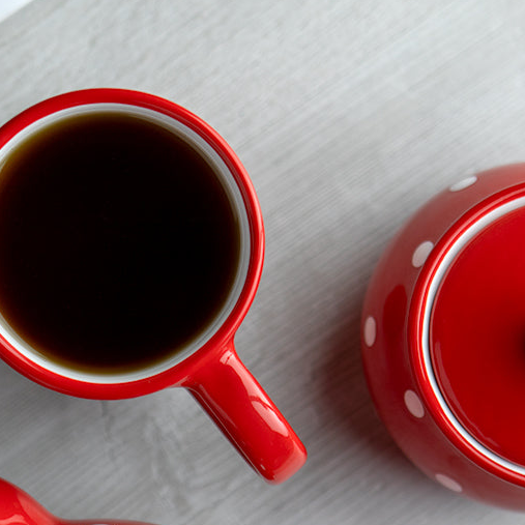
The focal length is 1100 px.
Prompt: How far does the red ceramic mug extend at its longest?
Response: 12.6 cm

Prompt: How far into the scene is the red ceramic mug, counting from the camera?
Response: 31.7 cm

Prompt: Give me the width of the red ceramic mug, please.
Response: 8.6 cm

